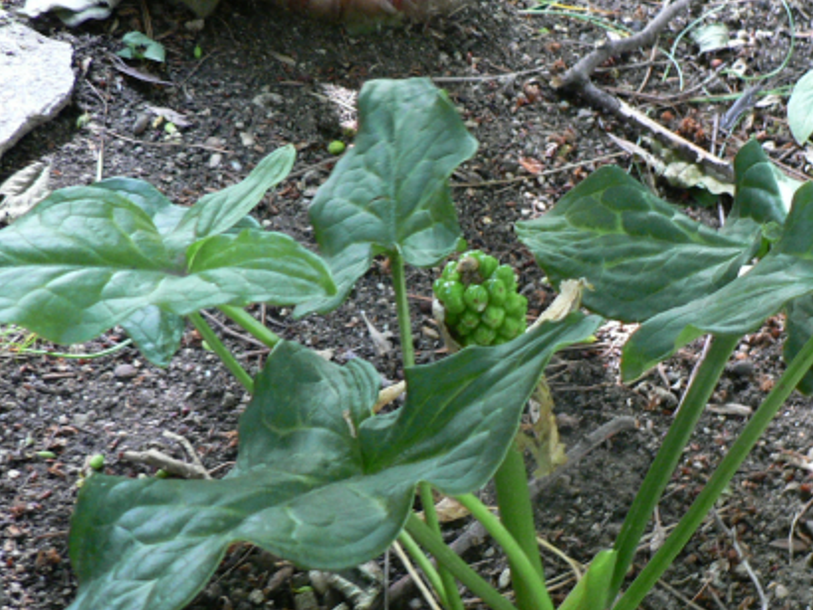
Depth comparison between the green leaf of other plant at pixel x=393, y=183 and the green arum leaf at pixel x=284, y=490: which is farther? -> green leaf of other plant
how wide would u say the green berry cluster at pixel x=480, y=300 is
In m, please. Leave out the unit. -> 0.034
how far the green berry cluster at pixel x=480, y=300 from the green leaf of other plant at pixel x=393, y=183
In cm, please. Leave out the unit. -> 7.2
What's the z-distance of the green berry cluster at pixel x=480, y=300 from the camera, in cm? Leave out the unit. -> 57.0
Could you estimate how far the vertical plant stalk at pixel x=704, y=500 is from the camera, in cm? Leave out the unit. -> 49.7
